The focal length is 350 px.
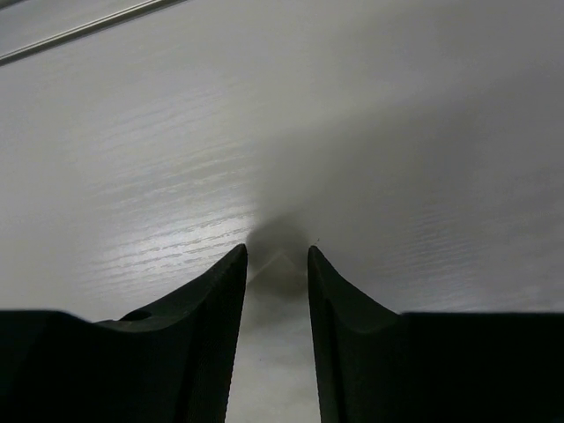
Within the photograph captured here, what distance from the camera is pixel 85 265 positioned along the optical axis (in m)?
0.16

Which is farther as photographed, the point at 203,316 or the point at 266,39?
the point at 266,39

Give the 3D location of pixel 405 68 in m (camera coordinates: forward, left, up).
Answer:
(0.137, -0.046, 0.056)

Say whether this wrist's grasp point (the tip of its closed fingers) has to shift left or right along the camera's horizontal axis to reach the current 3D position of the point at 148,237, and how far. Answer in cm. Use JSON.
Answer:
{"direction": "left", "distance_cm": 5.8}

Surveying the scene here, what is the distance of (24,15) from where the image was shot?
14.8cm

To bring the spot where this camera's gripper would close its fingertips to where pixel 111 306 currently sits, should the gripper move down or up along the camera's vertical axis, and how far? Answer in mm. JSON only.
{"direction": "down", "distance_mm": 26}

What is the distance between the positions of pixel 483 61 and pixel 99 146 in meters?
0.16

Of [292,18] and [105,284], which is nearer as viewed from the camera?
[292,18]

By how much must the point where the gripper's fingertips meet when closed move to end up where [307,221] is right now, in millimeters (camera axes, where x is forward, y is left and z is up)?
(-1, -13, 14)

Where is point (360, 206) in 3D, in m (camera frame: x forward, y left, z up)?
(0.146, -0.030, 0.001)

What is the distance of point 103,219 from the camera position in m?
0.15

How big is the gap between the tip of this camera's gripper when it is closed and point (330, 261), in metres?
0.02

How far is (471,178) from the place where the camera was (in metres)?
0.14

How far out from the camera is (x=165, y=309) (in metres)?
0.08

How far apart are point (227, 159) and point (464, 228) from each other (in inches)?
4.09

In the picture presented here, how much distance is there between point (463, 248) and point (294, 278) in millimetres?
73

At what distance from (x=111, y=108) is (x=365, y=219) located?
11.9 cm

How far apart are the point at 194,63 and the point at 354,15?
6.8 cm

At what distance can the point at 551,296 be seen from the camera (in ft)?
0.48

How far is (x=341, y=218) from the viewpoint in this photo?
147mm

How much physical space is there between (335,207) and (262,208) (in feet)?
0.10

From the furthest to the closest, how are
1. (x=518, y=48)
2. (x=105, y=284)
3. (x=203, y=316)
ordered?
(x=105, y=284), (x=518, y=48), (x=203, y=316)

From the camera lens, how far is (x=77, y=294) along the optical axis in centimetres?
16.1

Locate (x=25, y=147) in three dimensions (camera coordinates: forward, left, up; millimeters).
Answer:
(153, 119, 27)

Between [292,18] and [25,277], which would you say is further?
[25,277]

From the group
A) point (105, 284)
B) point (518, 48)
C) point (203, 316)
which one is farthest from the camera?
point (105, 284)

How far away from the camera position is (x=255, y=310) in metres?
0.16
